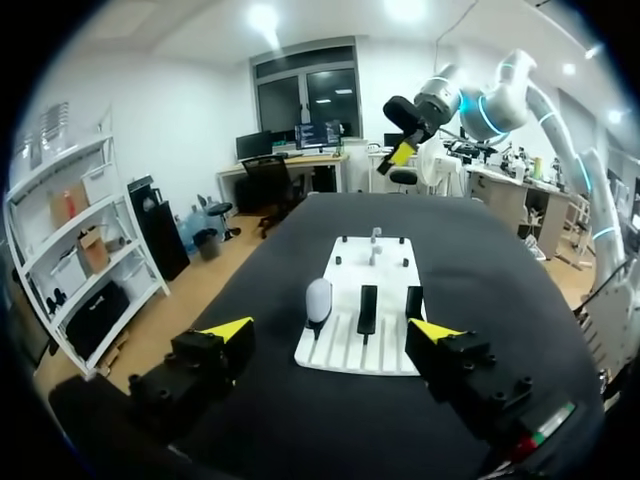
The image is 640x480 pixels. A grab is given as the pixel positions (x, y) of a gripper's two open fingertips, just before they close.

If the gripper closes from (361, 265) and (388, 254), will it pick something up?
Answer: Yes

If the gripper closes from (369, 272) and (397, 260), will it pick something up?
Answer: No

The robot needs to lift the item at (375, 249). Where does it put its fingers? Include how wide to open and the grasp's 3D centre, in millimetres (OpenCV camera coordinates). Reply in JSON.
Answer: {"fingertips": [[363, 262], [387, 257]], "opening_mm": 46, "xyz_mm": [81, 27, 362]}

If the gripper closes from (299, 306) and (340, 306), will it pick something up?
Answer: Yes

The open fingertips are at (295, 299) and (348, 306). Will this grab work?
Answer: Yes

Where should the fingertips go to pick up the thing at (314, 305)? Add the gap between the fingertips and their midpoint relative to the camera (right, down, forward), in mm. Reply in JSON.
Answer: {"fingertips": [[301, 306], [337, 311]], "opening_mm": 48, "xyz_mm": [-13, 80, 255]}

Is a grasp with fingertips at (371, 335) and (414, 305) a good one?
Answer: No

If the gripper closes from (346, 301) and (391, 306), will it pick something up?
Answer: Yes

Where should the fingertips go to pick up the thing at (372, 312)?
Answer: [[350, 318], [383, 319]]

